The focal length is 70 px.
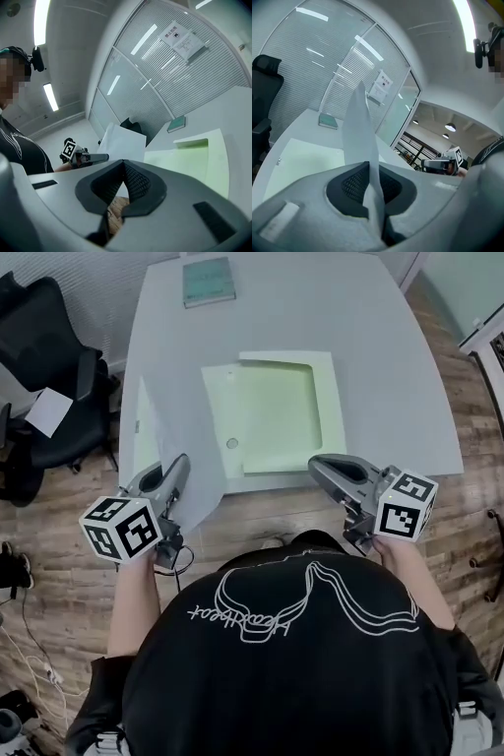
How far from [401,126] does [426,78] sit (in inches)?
65.02

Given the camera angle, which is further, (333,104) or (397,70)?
(397,70)

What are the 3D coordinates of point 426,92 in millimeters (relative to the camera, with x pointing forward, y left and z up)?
(2004, -1537, 1019)

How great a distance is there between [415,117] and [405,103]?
4510mm

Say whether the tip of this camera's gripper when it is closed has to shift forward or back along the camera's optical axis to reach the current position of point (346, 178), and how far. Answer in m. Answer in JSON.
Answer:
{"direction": "back", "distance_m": 0.048}

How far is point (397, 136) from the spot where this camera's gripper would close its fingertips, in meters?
2.113

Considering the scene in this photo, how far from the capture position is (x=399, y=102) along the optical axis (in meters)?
1.632

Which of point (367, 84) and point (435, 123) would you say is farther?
point (435, 123)

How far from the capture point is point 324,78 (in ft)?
2.125

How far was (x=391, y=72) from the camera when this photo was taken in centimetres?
114.9

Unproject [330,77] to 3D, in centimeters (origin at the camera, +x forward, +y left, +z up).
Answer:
(68.6, 54.6, 57.5)

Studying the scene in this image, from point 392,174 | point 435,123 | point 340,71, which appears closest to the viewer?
point 392,174

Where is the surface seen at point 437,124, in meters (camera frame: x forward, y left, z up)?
(4.507, -4.130, 0.075)

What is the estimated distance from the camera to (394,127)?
1892 mm

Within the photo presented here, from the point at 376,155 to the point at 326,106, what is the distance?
0.984m

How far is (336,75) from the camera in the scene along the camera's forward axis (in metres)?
0.711

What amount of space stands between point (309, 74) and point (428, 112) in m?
5.520

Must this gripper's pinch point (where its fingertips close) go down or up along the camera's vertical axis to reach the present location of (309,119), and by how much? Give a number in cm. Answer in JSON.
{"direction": "up", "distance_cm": 10.4}

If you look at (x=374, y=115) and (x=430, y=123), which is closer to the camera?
(x=374, y=115)

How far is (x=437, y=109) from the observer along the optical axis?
3.599m

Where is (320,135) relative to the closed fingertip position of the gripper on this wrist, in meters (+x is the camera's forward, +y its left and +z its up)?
(0.309, 0.381, -0.015)

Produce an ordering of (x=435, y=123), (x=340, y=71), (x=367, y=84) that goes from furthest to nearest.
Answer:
1. (x=435, y=123)
2. (x=367, y=84)
3. (x=340, y=71)

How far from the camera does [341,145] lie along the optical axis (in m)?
0.460

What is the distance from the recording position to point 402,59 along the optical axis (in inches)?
45.61

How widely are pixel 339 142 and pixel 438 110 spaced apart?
493.3 centimetres

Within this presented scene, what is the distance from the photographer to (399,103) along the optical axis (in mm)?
1649

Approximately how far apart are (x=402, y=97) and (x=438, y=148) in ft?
17.347
